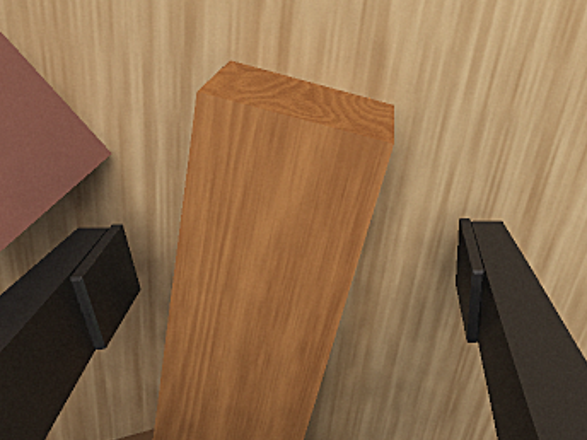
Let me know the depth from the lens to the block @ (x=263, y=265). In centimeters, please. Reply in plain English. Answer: The block @ (x=263, y=265) appears at a camera distance of 12.0 centimeters.
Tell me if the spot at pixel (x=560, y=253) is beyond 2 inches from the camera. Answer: Yep
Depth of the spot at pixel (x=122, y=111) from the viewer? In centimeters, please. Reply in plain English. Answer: In camera coordinates, the spot at pixel (x=122, y=111) has a depth of 13.3 centimeters.
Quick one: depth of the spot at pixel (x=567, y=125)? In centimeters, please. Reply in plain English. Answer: The spot at pixel (x=567, y=125) is at a depth of 11.7 centimeters.
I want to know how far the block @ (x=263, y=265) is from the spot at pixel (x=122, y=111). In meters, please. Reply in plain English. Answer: The Euclidean distance from the block @ (x=263, y=265) to the spot at pixel (x=122, y=111) measures 0.048 meters.
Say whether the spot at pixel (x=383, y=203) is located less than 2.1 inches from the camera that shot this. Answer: Nope
